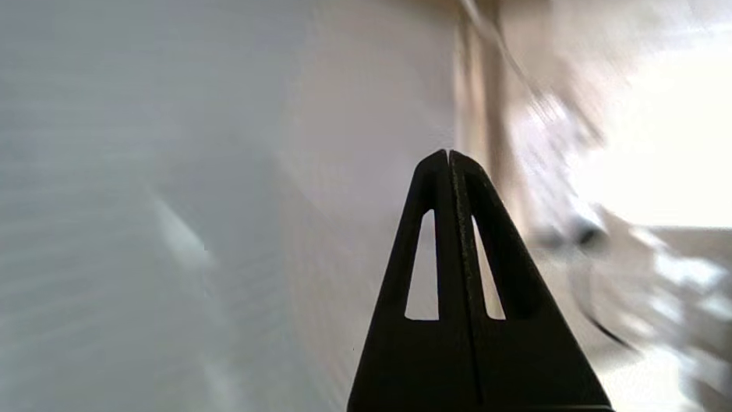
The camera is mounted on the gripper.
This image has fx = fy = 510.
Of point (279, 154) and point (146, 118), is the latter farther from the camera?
no
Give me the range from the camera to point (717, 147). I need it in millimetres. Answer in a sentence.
Along the camera's viewing axis, point (717, 147) is 631 millimeters out.
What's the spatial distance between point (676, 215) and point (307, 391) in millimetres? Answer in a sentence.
The distance of point (676, 215) from point (307, 391) is about 563 millimeters.
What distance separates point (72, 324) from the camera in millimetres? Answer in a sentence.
Point (72, 324) is at a depth of 229 millimeters.
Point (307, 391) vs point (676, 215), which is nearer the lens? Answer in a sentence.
From the camera's viewpoint, the closer of point (307, 391) and point (676, 215) is point (307, 391).
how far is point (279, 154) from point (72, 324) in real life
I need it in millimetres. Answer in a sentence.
In the real scene, point (72, 324) and point (279, 154) are separated by 160 millimeters, point to point.
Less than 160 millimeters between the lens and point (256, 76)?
no
